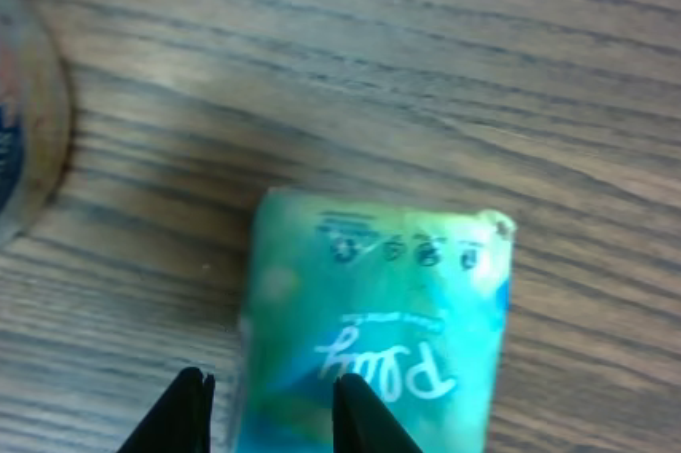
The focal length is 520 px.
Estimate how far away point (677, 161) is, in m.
0.129
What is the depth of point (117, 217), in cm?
12.0
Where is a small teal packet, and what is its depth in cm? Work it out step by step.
Pixel: (378, 291)
Endpoints: (244, 341), (494, 367)
Span in pixels = sqrt((494 - 244)^2 + (367 - 341)^2) = 251 px
True span ≈ 4.9 cm
Distance = focal length * true span / span in pixels = 520 * 4.9 / 251 = 10.2 cm
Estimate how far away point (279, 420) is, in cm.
9.8
